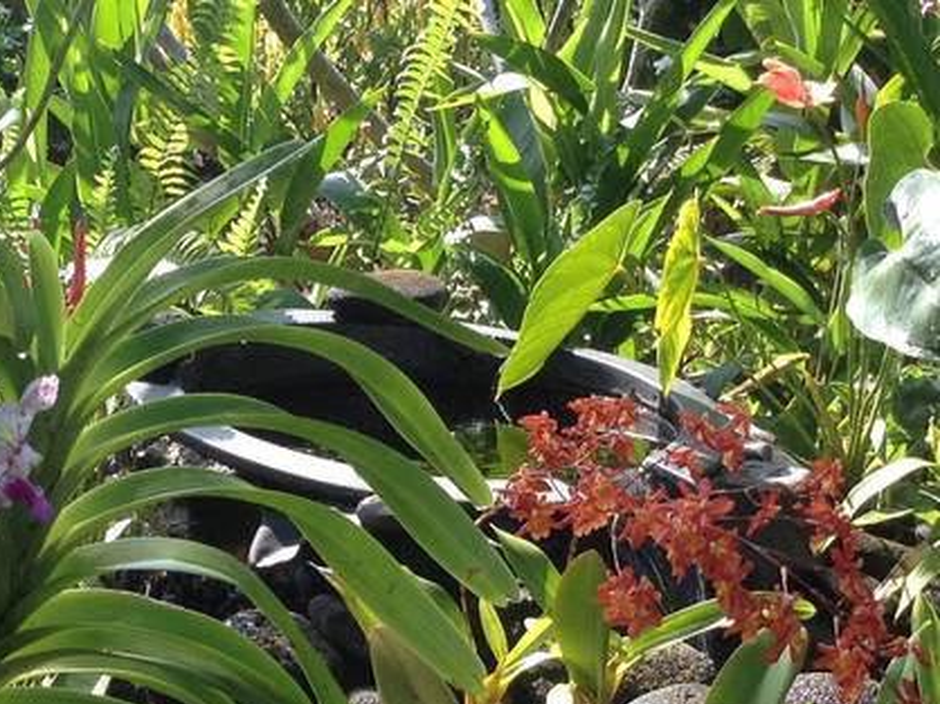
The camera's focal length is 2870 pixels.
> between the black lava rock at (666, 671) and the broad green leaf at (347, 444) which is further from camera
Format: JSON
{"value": "black lava rock"}
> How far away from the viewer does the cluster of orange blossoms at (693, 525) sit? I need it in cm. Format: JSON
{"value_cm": 195}
